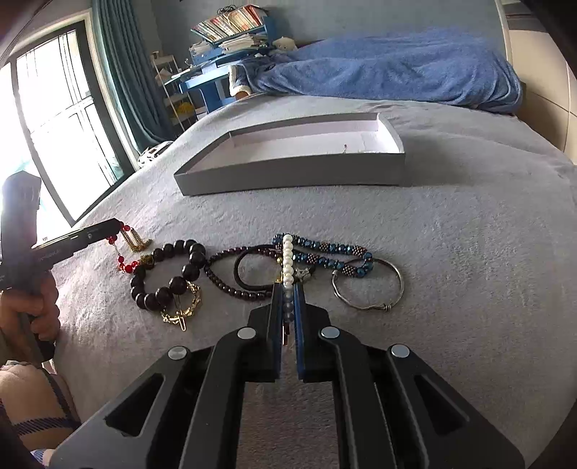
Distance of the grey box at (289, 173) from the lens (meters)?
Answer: 0.234 meters from the camera.
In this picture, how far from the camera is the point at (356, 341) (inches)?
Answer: Around 2.9 inches.
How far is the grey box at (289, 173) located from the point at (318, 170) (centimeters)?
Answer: That's roughly 3.2 centimeters.
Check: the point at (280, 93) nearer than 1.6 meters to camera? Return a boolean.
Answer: True
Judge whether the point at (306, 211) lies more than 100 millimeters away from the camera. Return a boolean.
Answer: True
